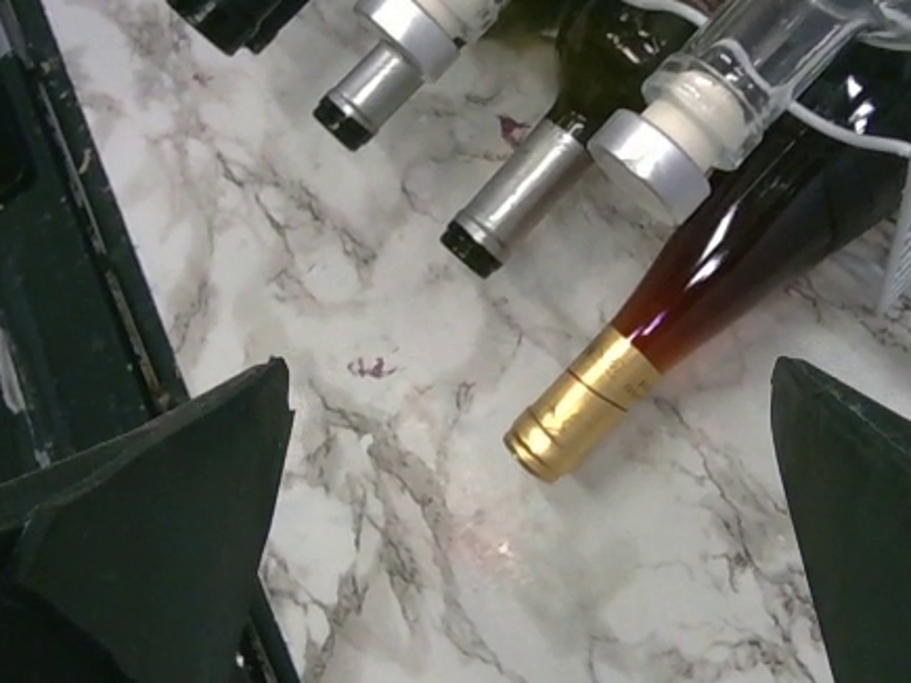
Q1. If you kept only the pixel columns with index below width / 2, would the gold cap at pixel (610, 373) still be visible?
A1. No.

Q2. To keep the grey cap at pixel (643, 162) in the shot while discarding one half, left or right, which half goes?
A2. Left.

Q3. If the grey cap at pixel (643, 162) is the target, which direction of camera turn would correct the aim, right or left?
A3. Right.

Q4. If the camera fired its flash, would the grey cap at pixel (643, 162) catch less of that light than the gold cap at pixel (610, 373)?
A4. No.

